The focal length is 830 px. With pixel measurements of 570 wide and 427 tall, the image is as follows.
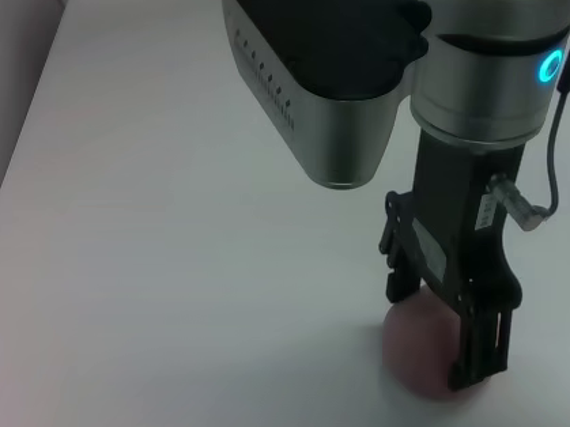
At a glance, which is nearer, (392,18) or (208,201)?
(392,18)

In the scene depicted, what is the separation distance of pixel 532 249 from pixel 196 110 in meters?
0.26

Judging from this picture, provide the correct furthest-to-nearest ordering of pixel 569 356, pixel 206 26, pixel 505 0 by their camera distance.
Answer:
pixel 206 26, pixel 569 356, pixel 505 0

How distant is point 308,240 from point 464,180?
0.700 ft

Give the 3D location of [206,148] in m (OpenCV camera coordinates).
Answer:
(-0.056, -0.046, 0.603)

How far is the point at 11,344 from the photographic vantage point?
0.57m

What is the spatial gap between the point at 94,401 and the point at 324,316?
15.7 cm

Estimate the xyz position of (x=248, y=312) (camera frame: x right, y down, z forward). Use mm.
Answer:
(-24, 64, 542)

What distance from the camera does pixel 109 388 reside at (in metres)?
0.54

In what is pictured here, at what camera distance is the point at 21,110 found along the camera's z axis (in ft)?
2.42

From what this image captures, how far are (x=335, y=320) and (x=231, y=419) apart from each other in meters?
0.09

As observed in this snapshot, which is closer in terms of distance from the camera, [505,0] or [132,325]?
[505,0]

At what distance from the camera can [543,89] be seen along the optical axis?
1.033 feet

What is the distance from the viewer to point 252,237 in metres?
0.56

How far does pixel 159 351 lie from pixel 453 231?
0.24 m

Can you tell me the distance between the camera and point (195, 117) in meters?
0.62

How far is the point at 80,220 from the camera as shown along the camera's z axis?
1.966ft

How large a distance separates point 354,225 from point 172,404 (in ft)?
0.54

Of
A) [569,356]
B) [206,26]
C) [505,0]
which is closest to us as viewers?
[505,0]

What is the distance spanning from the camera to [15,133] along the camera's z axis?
2.393ft

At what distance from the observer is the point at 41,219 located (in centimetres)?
60.7

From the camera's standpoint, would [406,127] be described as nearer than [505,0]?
No

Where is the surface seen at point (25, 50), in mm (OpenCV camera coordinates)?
(-224, -140, 755)
